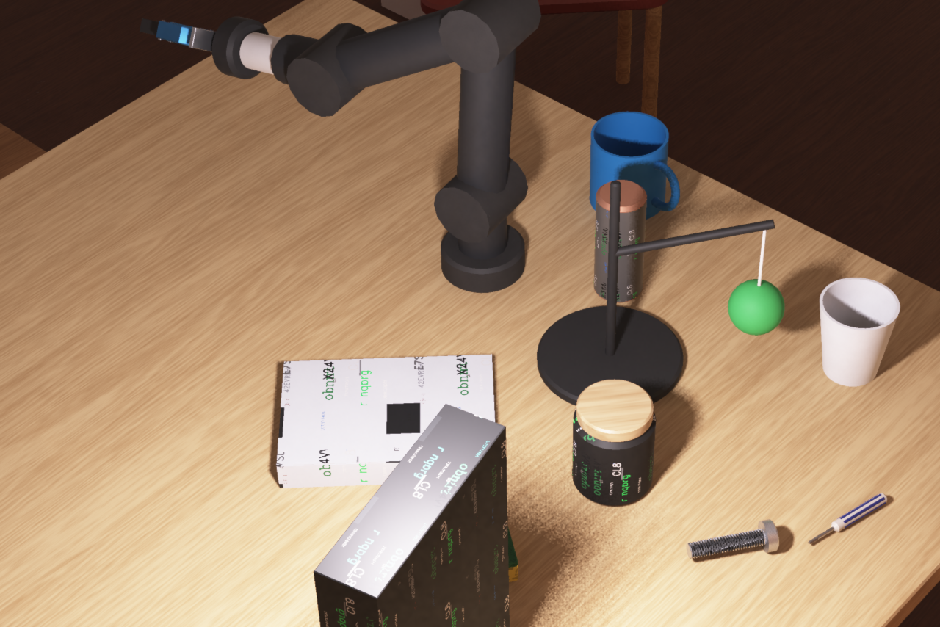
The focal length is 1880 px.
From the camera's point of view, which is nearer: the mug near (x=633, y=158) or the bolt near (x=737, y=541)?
The bolt
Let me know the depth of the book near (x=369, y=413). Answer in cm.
187 cm
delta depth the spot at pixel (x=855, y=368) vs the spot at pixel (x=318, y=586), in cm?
52 cm
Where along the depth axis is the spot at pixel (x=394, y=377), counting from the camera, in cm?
191 cm
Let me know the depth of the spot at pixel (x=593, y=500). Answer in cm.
181 cm
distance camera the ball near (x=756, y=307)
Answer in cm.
187 cm
